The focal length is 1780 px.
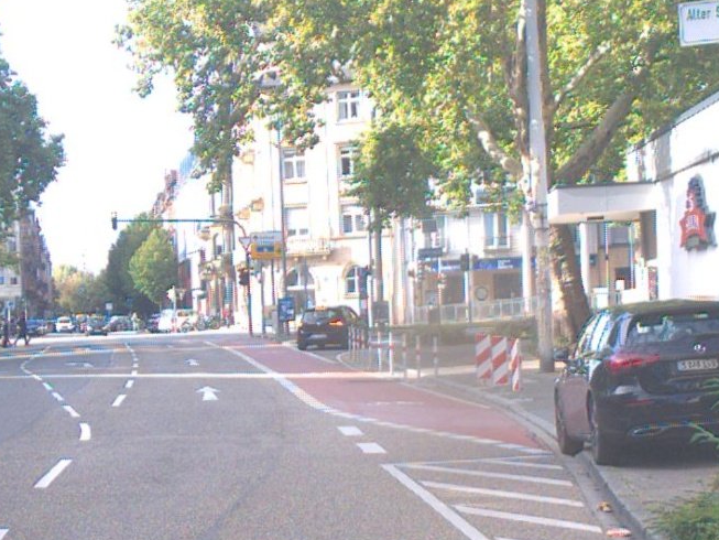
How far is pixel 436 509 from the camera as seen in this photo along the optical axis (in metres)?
13.2

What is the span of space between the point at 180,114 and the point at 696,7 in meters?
36.1

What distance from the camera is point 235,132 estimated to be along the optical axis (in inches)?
1912

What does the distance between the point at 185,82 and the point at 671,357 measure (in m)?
31.7

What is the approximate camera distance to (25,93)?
237ft

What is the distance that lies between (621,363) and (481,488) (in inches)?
66.6

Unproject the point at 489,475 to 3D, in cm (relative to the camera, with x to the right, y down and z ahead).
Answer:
(117, 177, 1606)

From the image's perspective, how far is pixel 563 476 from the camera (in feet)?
52.3

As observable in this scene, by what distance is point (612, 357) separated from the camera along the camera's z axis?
15.7 metres

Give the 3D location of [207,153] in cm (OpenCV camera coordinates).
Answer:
(-419, -305, 4867)

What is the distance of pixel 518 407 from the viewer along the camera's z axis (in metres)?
26.2

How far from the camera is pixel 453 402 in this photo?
2787 cm

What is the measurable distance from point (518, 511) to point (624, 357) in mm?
2873

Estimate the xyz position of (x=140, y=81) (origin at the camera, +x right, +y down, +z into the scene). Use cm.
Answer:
(-573, -469, 4623)

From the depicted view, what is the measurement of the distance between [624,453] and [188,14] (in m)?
27.7

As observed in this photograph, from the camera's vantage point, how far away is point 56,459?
1841 centimetres

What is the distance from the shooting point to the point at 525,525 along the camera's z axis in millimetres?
12568

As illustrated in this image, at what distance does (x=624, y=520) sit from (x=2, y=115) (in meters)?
62.0
